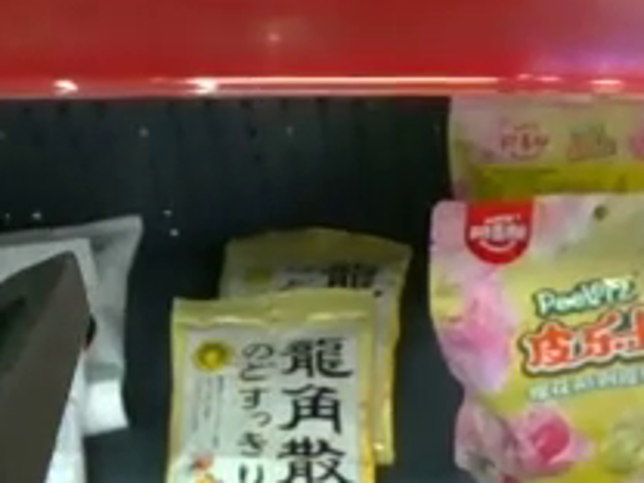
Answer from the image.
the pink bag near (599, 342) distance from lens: 52.2 cm
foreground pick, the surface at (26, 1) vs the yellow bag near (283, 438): The surface at (26, 1)
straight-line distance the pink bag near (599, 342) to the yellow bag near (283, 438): 20.6 cm
